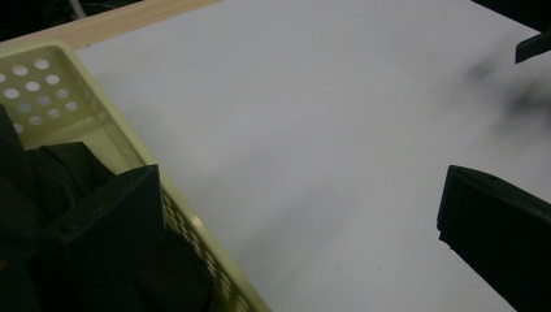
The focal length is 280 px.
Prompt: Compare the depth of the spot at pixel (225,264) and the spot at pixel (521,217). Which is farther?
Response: The spot at pixel (225,264) is further away.

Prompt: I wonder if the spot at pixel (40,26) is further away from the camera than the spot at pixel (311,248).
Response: Yep.

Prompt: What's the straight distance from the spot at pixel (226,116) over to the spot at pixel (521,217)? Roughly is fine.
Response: I get 11 inches.

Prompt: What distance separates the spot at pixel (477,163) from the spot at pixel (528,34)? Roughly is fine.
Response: Looks like 13 inches.

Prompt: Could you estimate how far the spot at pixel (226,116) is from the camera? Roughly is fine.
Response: Looks like 12 inches.

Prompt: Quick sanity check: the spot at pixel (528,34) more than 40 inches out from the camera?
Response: Nope.

